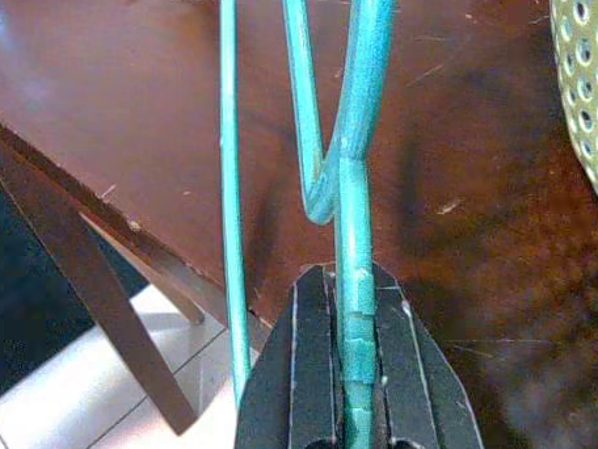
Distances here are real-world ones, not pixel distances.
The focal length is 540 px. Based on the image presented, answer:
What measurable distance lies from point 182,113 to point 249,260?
0.091m

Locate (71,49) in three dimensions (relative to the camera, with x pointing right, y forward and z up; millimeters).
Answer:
(-119, 275, 92)

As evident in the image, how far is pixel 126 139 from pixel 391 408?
7.19 inches

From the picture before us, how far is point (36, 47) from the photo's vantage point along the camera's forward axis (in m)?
0.278

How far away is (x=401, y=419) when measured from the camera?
7.1 cm

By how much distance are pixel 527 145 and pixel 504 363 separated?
0.099 metres

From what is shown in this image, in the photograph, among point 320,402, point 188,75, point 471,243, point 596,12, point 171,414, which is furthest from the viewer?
point 171,414

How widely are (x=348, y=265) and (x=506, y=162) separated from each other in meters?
0.140

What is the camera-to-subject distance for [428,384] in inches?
3.01

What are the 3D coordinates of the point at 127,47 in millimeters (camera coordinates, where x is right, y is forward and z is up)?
(-89, 273, 92)

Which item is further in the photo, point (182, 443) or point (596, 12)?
point (182, 443)

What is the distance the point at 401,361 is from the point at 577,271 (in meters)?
0.118

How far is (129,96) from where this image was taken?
244mm

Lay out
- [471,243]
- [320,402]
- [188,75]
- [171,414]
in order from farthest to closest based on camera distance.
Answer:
1. [171,414]
2. [188,75]
3. [471,243]
4. [320,402]

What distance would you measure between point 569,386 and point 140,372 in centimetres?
64.2

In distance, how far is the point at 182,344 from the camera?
92.6cm

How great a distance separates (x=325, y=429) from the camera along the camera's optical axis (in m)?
0.070

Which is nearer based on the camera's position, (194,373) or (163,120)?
(163,120)

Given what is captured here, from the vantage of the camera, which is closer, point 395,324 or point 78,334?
point 395,324

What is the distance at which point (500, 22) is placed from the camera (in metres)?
0.267

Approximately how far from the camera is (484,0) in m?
0.282

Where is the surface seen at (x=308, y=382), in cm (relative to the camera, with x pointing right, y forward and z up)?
(0.1, 7.6, -2.3)

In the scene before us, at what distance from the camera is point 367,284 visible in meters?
0.086
